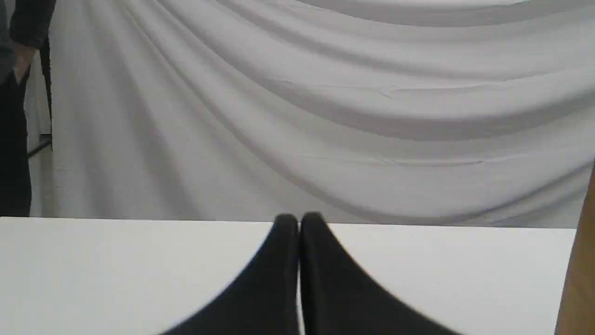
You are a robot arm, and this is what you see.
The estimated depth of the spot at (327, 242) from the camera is 0.097 metres.
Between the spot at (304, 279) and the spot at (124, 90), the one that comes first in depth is the spot at (304, 279).
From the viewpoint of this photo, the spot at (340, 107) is 1.177 metres away.
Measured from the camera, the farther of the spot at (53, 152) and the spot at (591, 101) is the spot at (53, 152).
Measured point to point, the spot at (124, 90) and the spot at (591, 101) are 1.332 metres apart.
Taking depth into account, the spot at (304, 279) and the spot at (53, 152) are 1.556 metres apart.
